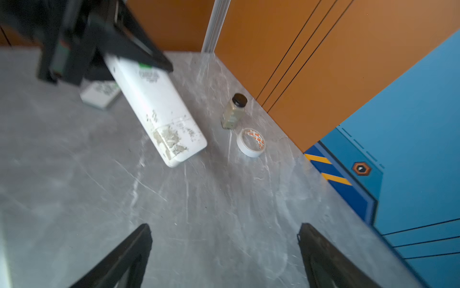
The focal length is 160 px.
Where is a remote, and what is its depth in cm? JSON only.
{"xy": [159, 112], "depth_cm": 15.0}
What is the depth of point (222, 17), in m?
0.69
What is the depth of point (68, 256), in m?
0.23
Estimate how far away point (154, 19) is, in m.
0.56
